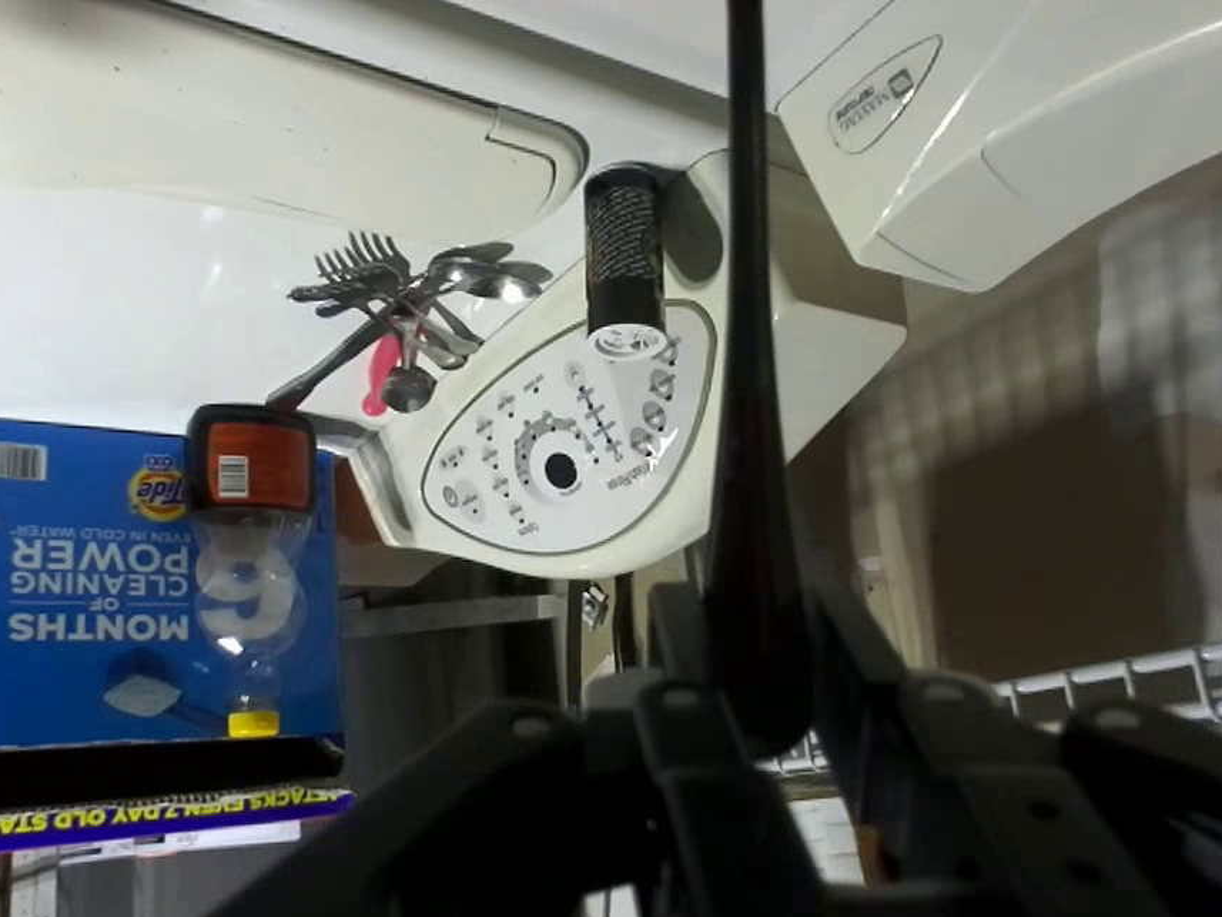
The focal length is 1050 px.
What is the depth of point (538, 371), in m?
0.705
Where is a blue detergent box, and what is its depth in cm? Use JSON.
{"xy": [80, 675], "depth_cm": 77.3}
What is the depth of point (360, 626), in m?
1.246
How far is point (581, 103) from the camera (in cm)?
49.5
